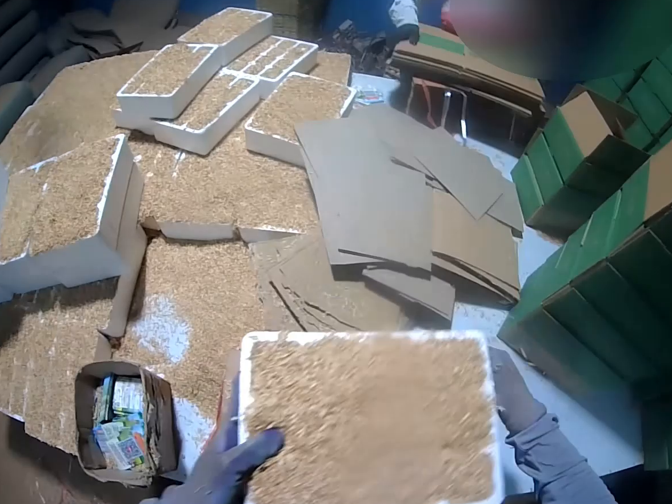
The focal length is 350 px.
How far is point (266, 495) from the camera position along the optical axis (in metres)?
0.245

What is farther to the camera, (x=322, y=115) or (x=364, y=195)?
(x=322, y=115)

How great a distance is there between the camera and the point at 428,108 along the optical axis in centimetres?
88.6

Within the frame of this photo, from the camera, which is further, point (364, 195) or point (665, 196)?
point (364, 195)

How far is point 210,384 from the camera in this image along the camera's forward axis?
1.875ft

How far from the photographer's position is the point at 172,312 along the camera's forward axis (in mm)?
653

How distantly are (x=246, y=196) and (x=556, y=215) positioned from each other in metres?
0.757

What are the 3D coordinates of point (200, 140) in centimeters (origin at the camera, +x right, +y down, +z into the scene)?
(-31.1, -25.1, 72.0)

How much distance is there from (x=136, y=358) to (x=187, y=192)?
0.351m

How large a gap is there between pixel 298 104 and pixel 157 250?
44.7cm

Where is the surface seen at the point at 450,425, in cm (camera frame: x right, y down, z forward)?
(9.9, 15.6, 27.4)

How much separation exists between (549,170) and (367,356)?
0.756 metres

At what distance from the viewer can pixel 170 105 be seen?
0.684m

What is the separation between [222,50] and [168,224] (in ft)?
1.591

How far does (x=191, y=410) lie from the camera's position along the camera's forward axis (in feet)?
1.835

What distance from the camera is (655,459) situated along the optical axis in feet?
1.522

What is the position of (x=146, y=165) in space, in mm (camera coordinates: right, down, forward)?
(-469, -216, 747)

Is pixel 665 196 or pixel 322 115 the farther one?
pixel 322 115

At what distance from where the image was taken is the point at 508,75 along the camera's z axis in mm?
817

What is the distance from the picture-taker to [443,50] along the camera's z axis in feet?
2.793

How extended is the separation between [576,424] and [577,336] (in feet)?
0.916
